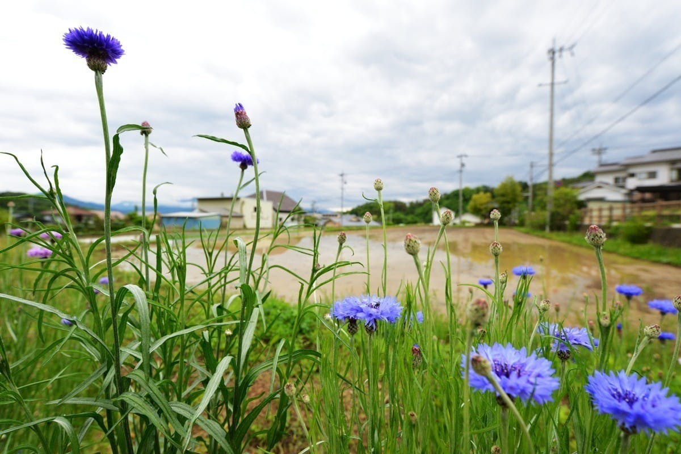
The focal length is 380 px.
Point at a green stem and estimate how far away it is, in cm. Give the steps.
Position in the image: (144, 213)
Edges: (143, 133), (147, 290)
Apparent size = √((147 − 143)² + (290 − 133)²) = 157 px
Physical size ≈ 13.4 cm
Distance = focal length × physical size / apparent size = 380 × 13.4 / 157 = 32.4 cm
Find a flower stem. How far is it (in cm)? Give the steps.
Position in the image: (257, 203)
Edges: (246, 129), (248, 282)
Apparent size = √((248 − 246)² + (282 − 129)²) = 153 px
Physical size ≈ 11.6 cm
Distance = focal length × physical size / apparent size = 380 × 11.6 / 153 = 28.8 cm
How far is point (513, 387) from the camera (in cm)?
23.3
